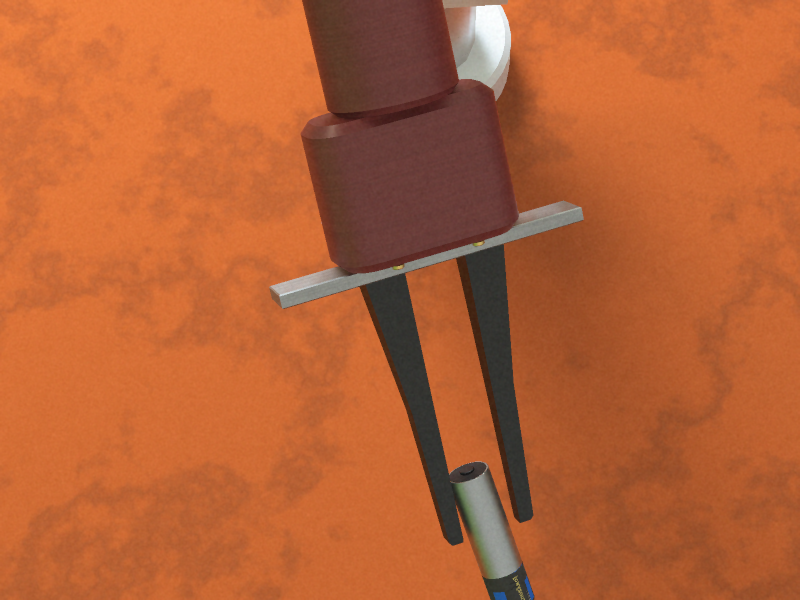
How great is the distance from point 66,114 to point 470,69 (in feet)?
0.874

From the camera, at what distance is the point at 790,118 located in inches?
42.48

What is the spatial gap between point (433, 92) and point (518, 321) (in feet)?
1.346

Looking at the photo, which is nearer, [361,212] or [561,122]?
[361,212]

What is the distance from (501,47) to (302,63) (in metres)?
0.135

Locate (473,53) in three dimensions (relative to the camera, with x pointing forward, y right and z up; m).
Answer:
(1.061, 0.047, 0.158)

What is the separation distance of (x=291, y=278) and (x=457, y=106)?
1.360 feet

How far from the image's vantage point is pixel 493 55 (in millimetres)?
1060

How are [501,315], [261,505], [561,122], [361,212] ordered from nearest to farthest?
[361,212] → [501,315] → [261,505] → [561,122]

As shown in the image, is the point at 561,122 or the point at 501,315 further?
the point at 561,122

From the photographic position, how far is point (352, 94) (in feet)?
2.060

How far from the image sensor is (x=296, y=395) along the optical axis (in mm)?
1007

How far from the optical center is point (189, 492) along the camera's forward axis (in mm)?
983

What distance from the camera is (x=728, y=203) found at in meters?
1.055

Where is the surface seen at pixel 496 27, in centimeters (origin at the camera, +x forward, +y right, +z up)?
(106.9, 6.2, 17.5)

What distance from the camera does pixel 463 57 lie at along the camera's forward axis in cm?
105.3

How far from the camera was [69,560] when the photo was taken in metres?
0.967

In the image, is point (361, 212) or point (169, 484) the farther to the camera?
point (169, 484)

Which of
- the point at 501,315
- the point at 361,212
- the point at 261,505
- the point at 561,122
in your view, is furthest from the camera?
the point at 561,122

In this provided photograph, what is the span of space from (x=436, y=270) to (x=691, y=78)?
218mm

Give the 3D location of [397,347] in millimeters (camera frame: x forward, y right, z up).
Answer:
(666, -1, -19)

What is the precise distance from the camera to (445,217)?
0.646m

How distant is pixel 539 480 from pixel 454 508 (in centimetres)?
29.9
